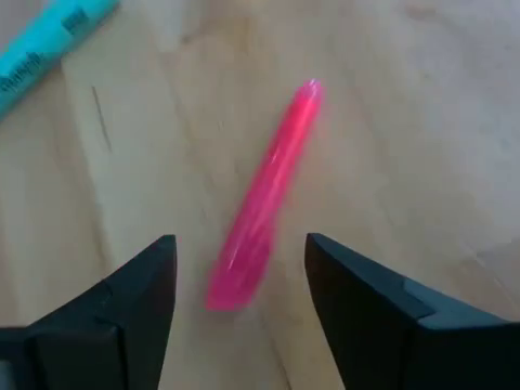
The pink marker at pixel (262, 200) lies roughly 2cm from the fingertips.
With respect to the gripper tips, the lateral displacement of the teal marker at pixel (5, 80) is 10cm to the left.
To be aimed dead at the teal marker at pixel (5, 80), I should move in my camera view up.
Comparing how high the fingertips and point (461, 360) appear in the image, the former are higher.
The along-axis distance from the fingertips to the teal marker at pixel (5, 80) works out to 7cm.
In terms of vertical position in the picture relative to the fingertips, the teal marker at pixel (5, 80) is further up.
